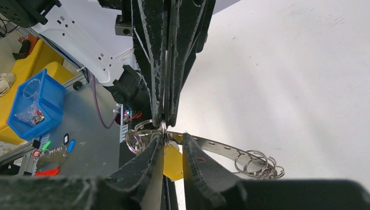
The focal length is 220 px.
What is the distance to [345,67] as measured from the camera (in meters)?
0.462

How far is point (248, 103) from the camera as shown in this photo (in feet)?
1.682

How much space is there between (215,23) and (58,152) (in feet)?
2.226

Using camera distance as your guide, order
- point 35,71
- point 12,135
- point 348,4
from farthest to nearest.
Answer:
point 35,71 → point 12,135 → point 348,4

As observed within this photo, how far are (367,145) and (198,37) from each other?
37.0 centimetres

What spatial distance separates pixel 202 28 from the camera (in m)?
0.179

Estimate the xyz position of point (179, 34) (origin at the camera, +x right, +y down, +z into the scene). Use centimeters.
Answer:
(-0.3, -4.3, 13.6)

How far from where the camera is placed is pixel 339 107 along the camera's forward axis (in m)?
0.425

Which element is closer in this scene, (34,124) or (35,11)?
(35,11)

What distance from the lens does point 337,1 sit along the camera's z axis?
564 mm

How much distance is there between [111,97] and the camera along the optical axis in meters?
0.751

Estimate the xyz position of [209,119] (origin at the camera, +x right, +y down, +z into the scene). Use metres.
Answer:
(0.059, 0.036, 0.531)

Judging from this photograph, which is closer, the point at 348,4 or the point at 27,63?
the point at 348,4

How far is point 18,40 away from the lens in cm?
301.2

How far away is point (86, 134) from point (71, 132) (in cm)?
8.2

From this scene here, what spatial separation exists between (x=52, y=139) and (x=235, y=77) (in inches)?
26.66

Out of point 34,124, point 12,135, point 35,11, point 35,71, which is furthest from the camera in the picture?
point 35,71

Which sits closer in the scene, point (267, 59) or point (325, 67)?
point (325, 67)

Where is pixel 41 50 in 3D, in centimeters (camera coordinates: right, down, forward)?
(-180.6, -68.3, 266.0)

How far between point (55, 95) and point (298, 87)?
0.845m

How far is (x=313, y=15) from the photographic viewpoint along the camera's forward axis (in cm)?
57.1

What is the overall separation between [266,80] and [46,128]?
0.772 m

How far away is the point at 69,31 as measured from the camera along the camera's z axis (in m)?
0.434
